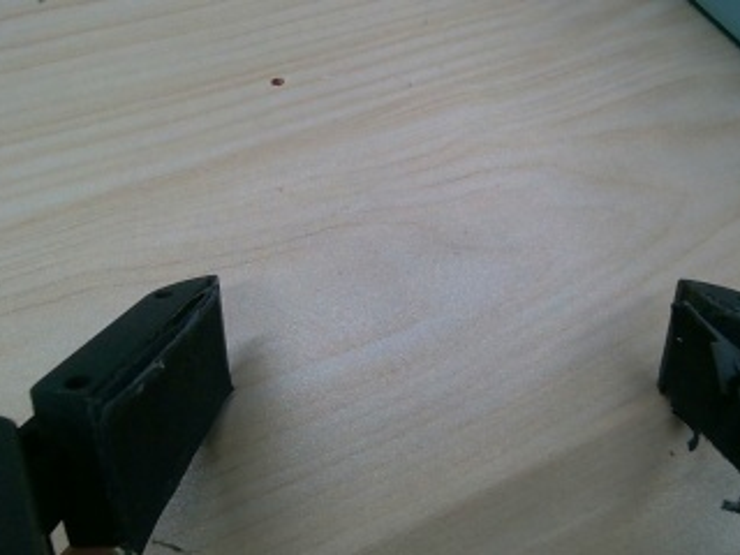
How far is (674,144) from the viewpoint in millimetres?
157

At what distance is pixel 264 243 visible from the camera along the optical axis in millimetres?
143

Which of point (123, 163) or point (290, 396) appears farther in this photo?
point (123, 163)

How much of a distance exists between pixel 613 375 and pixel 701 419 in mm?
38

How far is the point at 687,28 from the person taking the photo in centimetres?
18.1

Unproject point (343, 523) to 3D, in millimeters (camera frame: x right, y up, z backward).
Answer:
(-6, -54, -111)

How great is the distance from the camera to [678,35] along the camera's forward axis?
0.587 ft

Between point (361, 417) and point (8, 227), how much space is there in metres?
0.11

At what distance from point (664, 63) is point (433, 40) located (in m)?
0.08

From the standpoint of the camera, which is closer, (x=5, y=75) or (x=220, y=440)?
(x=220, y=440)

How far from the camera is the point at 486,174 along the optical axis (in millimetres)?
152

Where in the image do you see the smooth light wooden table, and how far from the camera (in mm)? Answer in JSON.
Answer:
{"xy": [396, 174], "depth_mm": 152}

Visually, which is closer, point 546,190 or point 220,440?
point 220,440

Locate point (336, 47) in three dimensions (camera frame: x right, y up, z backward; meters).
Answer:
(-0.012, 0.081, -0.176)

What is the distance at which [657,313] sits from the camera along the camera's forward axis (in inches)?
5.18

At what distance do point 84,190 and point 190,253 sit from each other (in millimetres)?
40

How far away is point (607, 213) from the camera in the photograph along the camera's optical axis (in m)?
0.14

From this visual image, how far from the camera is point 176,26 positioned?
18.2 cm
